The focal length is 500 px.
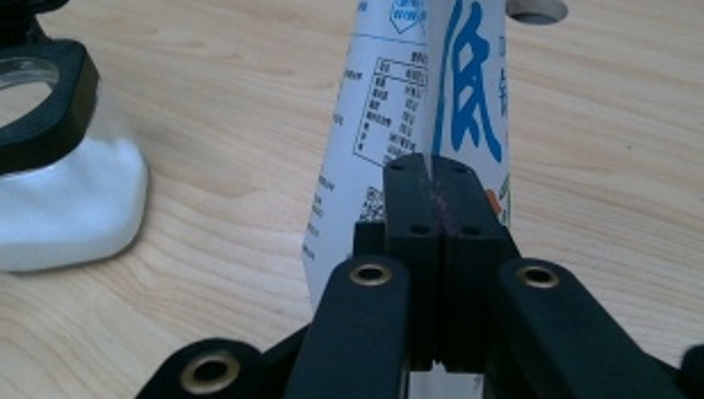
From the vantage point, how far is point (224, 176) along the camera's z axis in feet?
0.93

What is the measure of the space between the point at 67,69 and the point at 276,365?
0.21 meters

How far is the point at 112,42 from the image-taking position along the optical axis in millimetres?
391

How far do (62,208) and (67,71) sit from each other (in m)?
0.06

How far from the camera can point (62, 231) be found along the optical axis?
234 millimetres

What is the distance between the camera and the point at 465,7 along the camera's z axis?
0.11m

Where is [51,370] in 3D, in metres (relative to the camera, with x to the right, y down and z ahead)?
(-0.125, 0.071, 0.218)

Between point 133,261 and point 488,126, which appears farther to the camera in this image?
point 133,261

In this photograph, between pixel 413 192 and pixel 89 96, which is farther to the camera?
pixel 89 96

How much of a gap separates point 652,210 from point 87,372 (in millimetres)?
268

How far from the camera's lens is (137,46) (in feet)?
1.26

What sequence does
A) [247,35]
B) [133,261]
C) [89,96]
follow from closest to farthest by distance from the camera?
1. [89,96]
2. [133,261]
3. [247,35]

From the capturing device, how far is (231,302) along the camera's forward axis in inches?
9.05

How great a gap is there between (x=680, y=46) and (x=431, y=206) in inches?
13.09

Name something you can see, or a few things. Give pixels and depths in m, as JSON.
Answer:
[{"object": "bag", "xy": [449, 53], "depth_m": 0.110}, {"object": "jar", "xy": [28, 190], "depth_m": 0.231}]

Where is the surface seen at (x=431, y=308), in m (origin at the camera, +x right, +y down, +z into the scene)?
(0.013, 0.018, 0.081)

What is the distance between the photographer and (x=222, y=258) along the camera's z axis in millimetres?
246

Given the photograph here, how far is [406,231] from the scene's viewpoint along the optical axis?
8.0 cm
